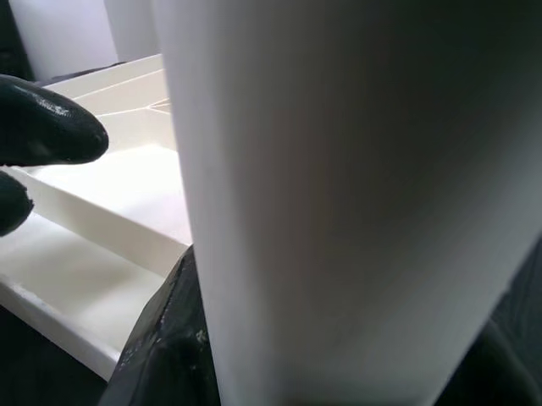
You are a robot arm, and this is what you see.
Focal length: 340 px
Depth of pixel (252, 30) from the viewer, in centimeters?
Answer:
roughly 4.5 centimeters
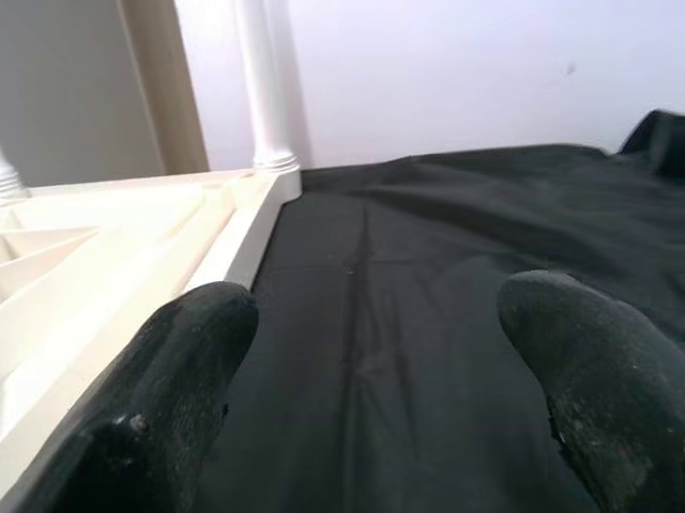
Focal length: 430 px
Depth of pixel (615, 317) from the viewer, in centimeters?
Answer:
roughly 7.1 centimeters
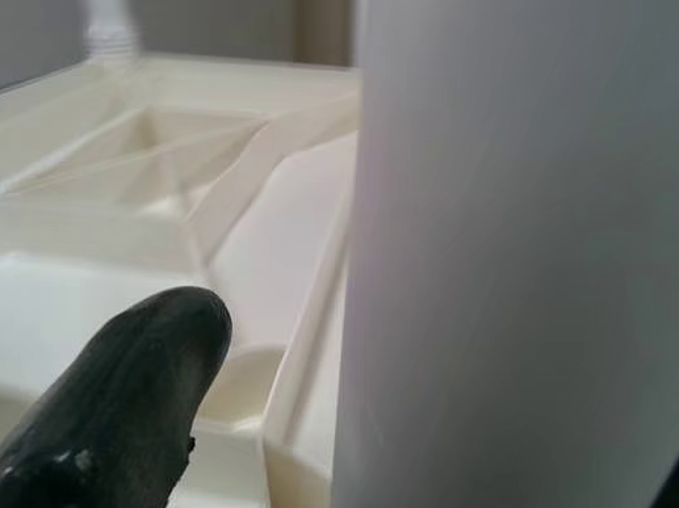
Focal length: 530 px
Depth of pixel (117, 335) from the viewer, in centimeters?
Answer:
roughly 7.2 centimeters
